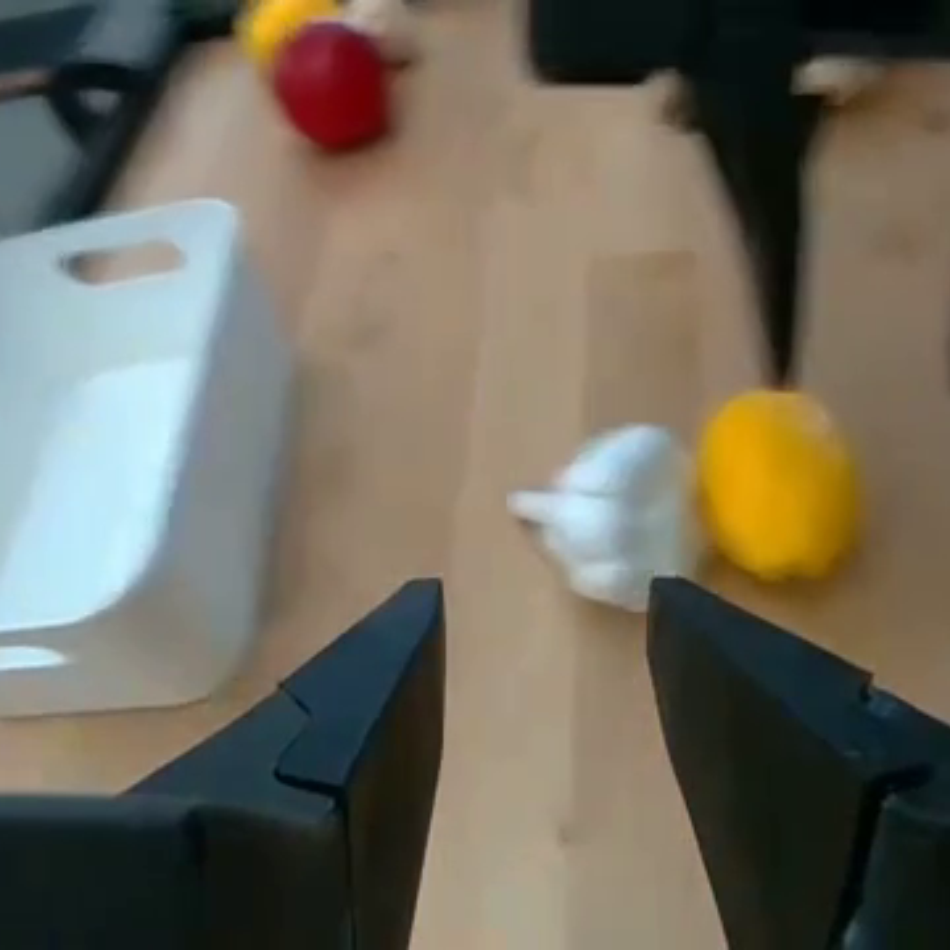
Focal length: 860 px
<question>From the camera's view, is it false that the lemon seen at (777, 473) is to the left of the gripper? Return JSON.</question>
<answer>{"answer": "yes"}</answer>
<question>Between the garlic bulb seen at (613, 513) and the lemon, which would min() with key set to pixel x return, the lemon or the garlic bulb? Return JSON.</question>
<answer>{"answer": "the garlic bulb"}</answer>
